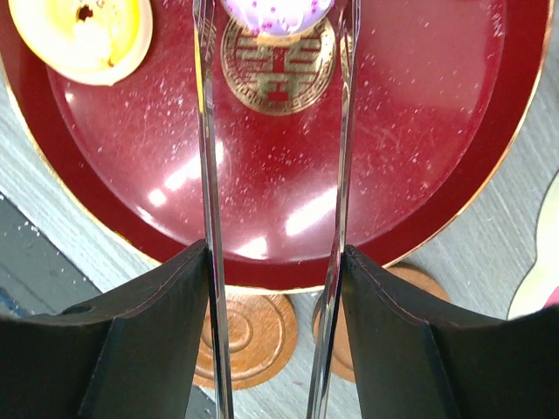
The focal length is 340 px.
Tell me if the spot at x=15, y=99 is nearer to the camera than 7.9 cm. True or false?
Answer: False
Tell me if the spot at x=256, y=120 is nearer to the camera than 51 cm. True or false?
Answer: True
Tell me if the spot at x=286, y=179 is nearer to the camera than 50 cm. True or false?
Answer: True
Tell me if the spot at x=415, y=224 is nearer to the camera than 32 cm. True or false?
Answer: True
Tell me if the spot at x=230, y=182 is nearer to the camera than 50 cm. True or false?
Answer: True
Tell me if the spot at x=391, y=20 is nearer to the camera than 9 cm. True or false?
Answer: False
